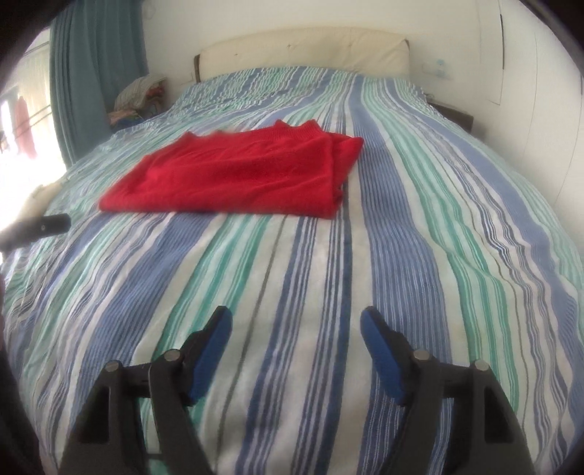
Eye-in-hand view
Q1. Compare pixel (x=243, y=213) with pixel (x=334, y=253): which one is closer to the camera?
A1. pixel (x=334, y=253)

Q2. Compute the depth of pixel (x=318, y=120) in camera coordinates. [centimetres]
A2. 40.7 centimeters

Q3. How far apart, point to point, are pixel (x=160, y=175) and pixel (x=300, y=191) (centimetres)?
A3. 20.2 centimeters

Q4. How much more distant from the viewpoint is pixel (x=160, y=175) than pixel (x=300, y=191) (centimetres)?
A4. 4.7 centimeters

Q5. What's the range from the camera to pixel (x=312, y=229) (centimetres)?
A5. 18.5 centimeters

